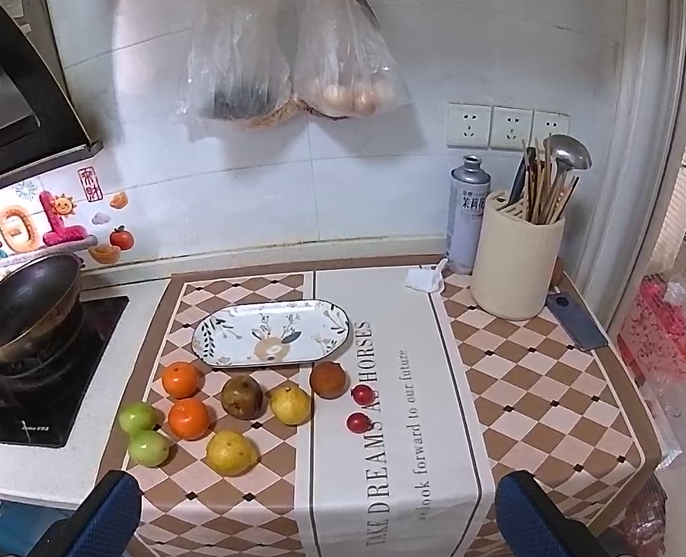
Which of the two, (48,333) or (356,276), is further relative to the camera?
(356,276)

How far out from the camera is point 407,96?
67.6cm

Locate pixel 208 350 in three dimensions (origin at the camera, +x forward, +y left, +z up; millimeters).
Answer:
(717, 237, -122)

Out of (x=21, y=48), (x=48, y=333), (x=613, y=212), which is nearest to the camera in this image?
(x=21, y=48)

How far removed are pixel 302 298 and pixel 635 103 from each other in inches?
30.67

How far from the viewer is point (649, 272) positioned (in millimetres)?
764

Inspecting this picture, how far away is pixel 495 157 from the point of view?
81.8 centimetres

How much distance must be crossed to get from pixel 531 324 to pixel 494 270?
0.132 m

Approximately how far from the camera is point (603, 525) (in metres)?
0.603

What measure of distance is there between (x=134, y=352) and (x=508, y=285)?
2.313 feet

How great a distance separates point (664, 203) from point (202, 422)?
0.928 metres

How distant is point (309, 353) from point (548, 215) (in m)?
0.477

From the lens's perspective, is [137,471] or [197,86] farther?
[197,86]

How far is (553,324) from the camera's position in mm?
751

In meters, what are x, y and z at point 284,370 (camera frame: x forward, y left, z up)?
(0.689, 0.096, -0.151)

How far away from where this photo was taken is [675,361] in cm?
66.4

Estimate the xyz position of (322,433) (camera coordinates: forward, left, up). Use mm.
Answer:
(583, 28, -222)

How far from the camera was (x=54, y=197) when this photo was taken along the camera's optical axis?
2.604 feet

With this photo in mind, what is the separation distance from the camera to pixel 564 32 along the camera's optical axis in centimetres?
65.3

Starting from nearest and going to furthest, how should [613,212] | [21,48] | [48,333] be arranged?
1. [21,48]
2. [48,333]
3. [613,212]

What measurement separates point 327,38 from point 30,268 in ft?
2.547

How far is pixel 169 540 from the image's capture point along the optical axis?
1.723 feet

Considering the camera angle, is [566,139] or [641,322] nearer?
[566,139]
